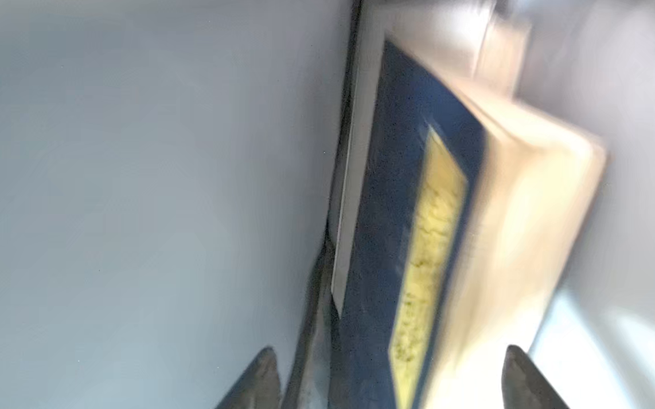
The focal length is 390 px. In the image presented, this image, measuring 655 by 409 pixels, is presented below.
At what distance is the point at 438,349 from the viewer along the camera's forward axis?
0.105 metres

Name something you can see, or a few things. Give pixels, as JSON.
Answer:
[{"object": "dark-blue book", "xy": [401, 228]}]

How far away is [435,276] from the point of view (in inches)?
4.20

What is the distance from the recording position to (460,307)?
9.7cm

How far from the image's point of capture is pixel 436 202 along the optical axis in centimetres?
10.6

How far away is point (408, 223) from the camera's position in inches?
5.04
